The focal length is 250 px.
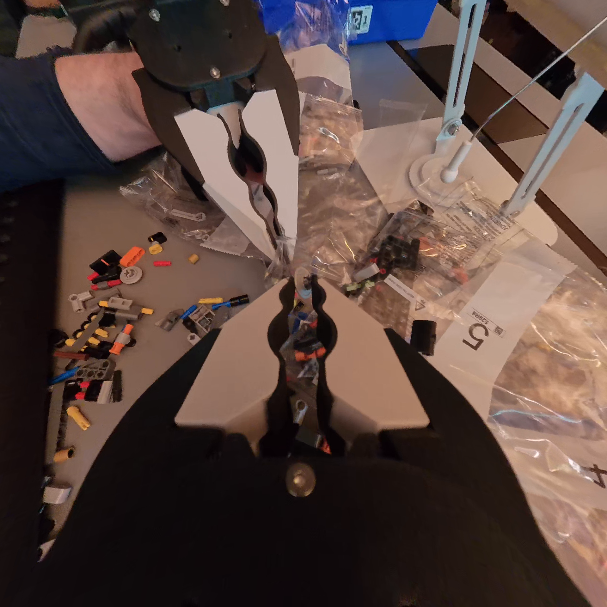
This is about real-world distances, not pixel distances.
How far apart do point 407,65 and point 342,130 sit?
263mm

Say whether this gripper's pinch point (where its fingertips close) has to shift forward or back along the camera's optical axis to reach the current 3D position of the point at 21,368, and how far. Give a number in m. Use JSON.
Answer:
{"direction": "forward", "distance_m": 0.030}

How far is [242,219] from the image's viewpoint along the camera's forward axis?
15.5 cm

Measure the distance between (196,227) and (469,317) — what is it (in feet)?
0.841

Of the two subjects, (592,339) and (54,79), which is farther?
(54,79)

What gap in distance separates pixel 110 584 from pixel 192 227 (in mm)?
265

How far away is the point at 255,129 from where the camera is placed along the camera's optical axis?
154 millimetres

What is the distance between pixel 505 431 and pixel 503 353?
0.169ft

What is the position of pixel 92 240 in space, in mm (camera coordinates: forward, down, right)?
(253, -63, -210)

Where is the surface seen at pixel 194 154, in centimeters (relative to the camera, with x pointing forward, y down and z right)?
(14.8, -8.7, -6.4)

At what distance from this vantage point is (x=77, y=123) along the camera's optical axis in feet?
0.688

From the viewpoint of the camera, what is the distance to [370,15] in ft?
1.314

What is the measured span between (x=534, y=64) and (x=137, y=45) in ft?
7.609

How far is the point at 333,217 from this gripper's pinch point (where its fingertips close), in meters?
0.134

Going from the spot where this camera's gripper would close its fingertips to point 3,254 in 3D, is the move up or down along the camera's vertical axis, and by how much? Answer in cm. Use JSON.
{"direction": "up", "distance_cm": 2.6}

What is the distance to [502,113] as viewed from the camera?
1.197 ft

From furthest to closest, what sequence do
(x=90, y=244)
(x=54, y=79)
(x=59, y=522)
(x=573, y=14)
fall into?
(x=90, y=244), (x=54, y=79), (x=59, y=522), (x=573, y=14)

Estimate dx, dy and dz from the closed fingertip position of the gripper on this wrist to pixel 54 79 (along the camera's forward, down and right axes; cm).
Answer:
(4.2, -15.7, -19.1)

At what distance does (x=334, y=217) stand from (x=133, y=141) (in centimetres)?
19.9

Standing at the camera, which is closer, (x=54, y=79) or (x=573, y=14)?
(x=573, y=14)

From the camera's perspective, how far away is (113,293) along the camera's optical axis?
0.748ft

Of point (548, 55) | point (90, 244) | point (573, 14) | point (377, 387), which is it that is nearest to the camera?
point (377, 387)

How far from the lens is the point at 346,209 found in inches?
10.33

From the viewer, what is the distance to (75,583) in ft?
0.124

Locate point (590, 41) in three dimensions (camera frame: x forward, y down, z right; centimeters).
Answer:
(12.4, -12.8, 14.0)

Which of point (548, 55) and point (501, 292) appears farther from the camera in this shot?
point (548, 55)

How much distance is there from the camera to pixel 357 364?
3.13 inches
